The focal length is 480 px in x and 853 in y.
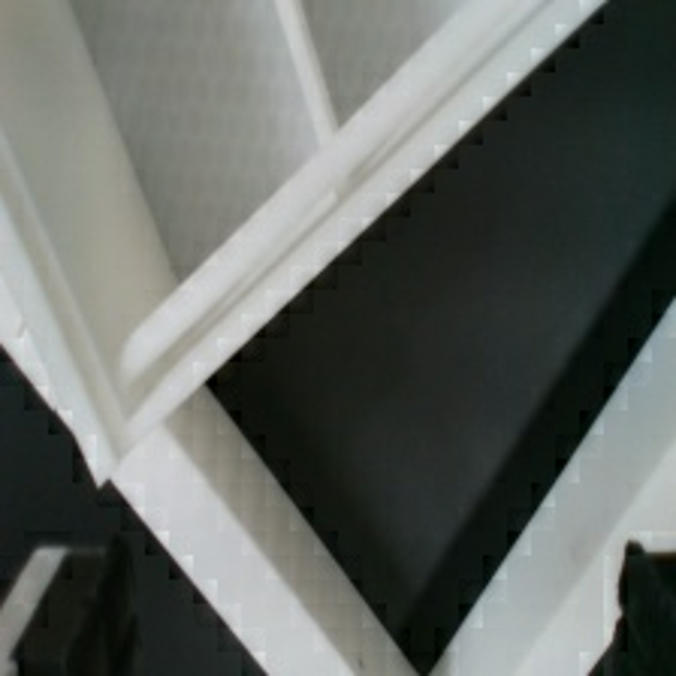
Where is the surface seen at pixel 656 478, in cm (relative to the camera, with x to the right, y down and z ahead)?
(10.0, 2.6, 15.2)

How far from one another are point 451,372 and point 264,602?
0.082 m

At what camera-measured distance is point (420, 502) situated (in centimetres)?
18.7

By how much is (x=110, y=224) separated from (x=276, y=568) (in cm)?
8.1

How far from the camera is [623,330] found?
0.578ft

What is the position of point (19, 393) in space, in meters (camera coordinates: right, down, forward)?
(-0.118, 0.013, 0.175)

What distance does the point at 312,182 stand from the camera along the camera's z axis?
0.389 ft

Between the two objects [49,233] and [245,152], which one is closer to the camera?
[49,233]

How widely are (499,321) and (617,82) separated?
58 millimetres

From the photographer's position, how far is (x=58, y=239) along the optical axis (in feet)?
0.390

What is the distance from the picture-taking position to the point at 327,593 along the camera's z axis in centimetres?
17.9

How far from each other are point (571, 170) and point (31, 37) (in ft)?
0.555

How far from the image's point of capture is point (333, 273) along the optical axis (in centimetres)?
17.0

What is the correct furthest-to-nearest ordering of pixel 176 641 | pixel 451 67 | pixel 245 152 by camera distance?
pixel 176 641 → pixel 245 152 → pixel 451 67

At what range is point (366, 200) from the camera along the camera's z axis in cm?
11.3

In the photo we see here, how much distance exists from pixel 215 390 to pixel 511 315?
110 mm

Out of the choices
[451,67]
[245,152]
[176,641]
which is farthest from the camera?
[176,641]

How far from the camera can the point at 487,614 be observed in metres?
0.190

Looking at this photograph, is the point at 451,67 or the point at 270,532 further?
the point at 270,532

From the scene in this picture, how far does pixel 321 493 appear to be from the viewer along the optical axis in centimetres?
18.5

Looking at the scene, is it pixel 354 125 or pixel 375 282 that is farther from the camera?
pixel 375 282

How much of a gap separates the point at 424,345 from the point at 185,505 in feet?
0.291

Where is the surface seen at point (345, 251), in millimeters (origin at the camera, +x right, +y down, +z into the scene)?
(1, -16, 169)
